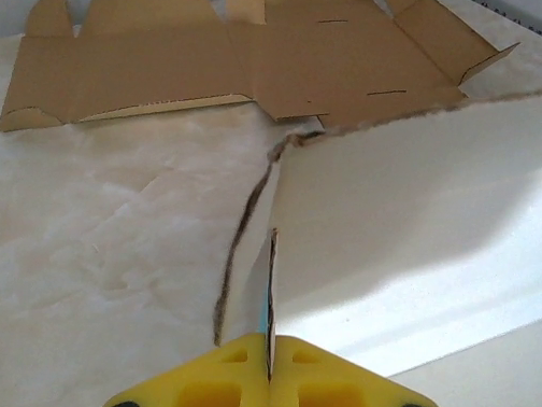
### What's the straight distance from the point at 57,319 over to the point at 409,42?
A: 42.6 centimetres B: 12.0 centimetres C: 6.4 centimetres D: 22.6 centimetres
A: 42.6 centimetres

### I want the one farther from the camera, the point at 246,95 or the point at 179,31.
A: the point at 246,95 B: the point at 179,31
B: the point at 179,31

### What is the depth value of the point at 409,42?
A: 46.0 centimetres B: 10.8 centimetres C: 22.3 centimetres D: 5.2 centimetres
A: 46.0 centimetres

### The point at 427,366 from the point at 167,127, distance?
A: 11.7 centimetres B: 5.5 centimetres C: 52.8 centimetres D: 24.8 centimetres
D: 24.8 centimetres

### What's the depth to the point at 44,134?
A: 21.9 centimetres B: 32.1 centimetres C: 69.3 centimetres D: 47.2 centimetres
B: 32.1 centimetres

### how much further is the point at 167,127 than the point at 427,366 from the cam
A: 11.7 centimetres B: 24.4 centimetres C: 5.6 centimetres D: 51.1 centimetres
A: 11.7 centimetres

